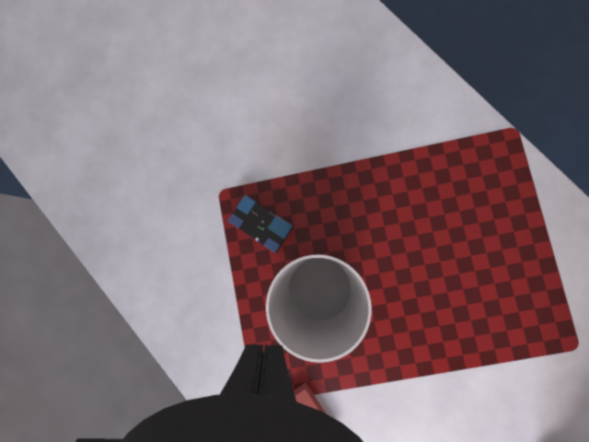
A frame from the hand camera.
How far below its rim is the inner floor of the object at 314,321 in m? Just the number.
0.138
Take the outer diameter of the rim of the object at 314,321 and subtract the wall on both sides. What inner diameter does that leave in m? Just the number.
0.079
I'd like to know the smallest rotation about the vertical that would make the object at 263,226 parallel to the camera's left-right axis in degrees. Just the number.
33
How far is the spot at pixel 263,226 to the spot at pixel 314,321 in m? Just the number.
0.126
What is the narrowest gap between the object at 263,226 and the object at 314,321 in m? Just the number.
0.027
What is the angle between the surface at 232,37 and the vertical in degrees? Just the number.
90
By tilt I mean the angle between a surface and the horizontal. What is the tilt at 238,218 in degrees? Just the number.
0
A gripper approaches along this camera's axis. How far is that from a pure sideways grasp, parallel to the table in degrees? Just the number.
83
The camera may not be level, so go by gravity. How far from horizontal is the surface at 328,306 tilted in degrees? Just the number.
0
